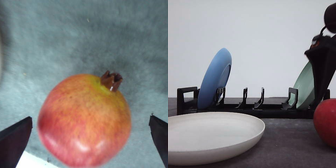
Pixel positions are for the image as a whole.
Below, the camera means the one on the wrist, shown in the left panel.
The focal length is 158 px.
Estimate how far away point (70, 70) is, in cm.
17.7
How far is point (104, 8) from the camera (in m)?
0.144
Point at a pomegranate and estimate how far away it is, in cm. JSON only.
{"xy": [85, 119], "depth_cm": 10.6}
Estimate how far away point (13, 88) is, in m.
0.215
